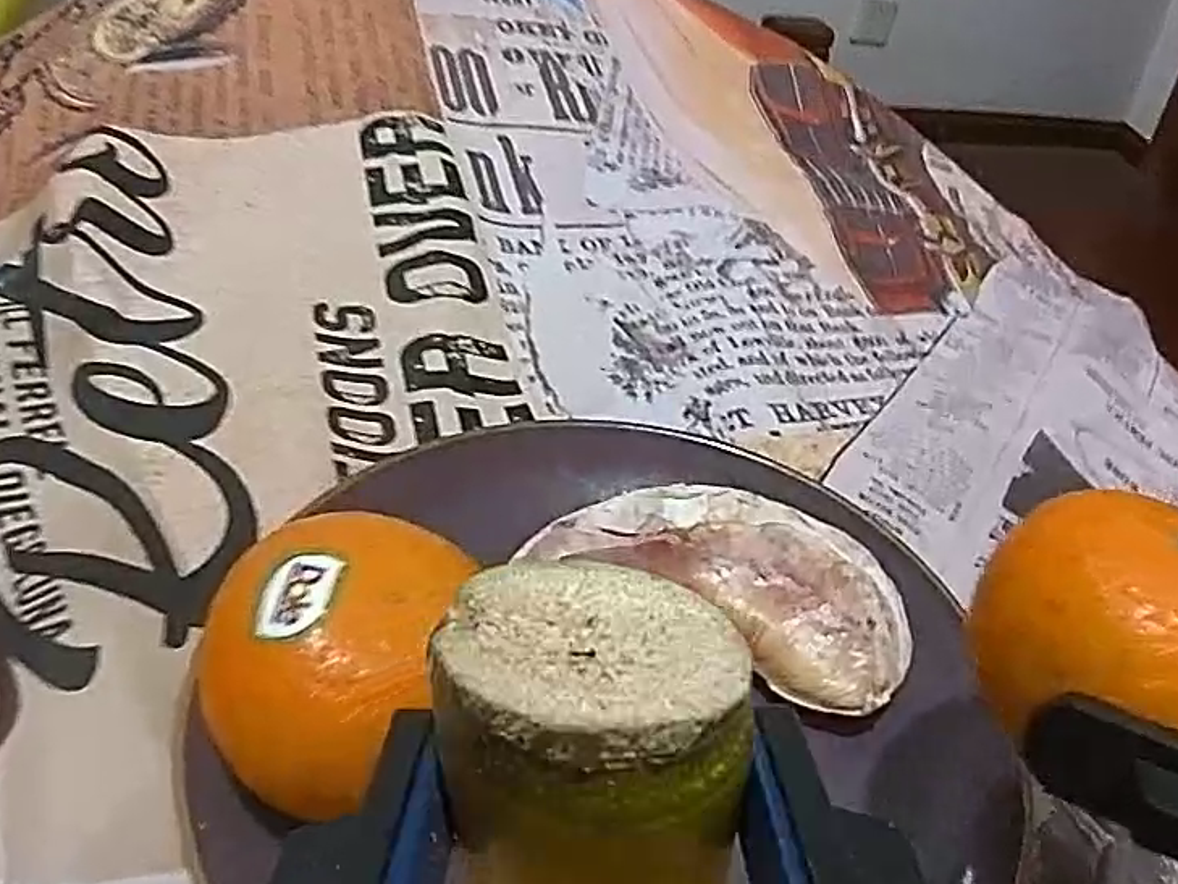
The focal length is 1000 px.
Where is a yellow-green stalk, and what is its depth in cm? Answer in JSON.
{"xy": [593, 829], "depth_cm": 9.8}
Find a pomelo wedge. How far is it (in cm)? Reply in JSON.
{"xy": [761, 592], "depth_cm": 24.5}
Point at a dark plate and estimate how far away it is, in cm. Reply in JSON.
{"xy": [938, 737], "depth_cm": 23.1}
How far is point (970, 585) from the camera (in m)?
0.278
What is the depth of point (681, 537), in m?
0.250
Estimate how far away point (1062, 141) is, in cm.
202.7
